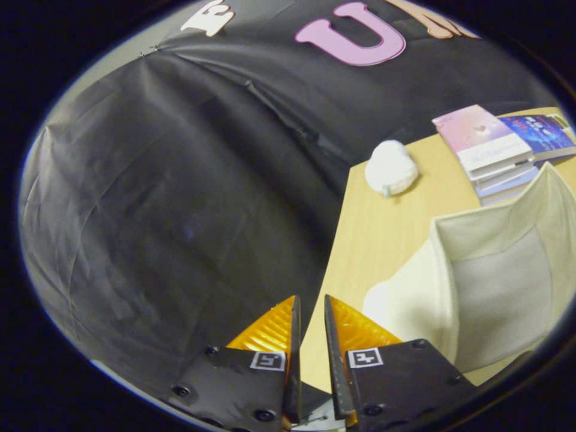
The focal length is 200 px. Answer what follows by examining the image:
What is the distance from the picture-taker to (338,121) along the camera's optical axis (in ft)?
2.26

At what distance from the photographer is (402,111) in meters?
0.54

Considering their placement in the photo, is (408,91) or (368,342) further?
(408,91)

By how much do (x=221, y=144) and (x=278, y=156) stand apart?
221 millimetres

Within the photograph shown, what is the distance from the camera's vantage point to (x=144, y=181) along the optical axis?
408mm

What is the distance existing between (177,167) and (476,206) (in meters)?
0.73

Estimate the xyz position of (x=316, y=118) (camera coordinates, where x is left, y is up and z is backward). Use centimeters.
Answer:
(-10.3, 45.8, -70.7)

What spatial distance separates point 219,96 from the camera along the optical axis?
0.57 meters

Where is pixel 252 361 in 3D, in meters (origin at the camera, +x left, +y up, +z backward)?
(0.017, -0.066, -0.057)

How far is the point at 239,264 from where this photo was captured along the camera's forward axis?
0.54m

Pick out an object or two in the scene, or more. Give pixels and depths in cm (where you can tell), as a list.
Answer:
- books (492, 152)
- table (378, 227): 47.7 cm

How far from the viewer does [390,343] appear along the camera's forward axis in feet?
0.22

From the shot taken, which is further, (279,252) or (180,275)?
(279,252)

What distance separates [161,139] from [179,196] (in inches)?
8.35

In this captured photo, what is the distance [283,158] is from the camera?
0.70 metres

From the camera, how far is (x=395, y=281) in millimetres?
333

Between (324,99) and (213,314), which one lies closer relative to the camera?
(213,314)

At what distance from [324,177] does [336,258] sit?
424mm
